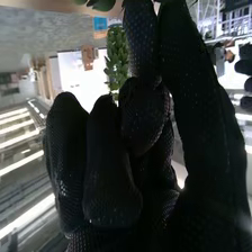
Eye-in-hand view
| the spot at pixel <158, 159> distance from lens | 3.7 in. |
